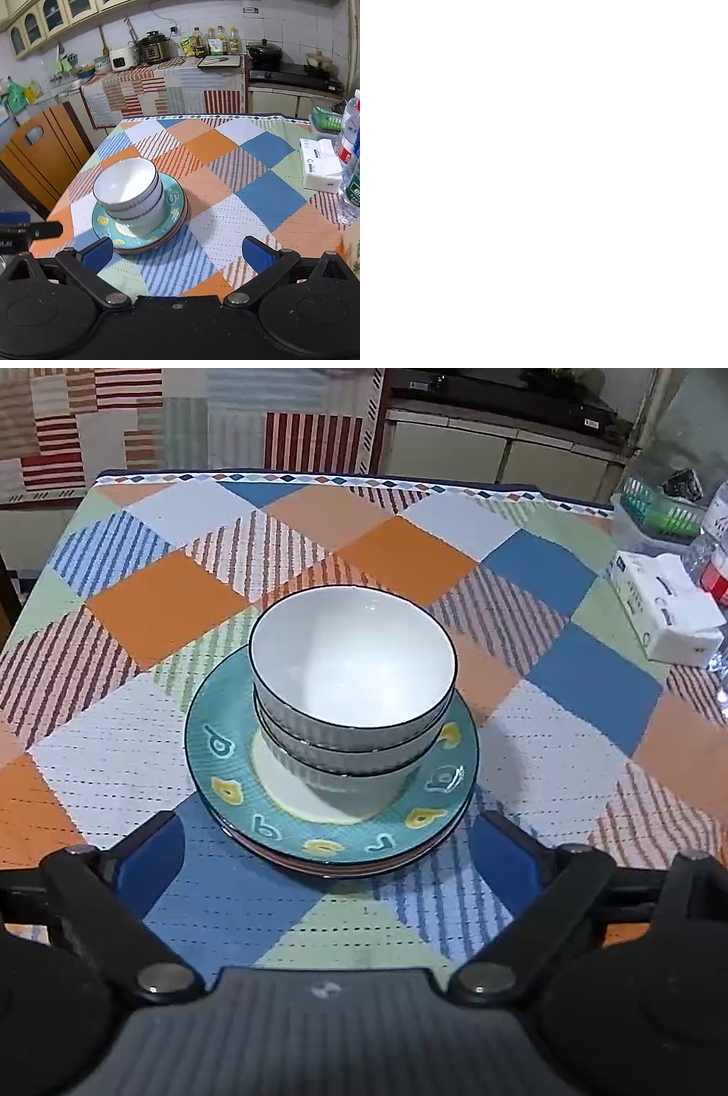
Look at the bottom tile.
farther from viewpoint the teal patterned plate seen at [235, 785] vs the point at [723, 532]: The point at [723, 532].
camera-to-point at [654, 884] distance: 8.4 cm.
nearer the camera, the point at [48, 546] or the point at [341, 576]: The point at [341, 576].
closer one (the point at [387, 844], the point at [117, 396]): The point at [387, 844].
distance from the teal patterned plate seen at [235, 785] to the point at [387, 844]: 10.6 cm.
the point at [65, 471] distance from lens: 122.5 cm.
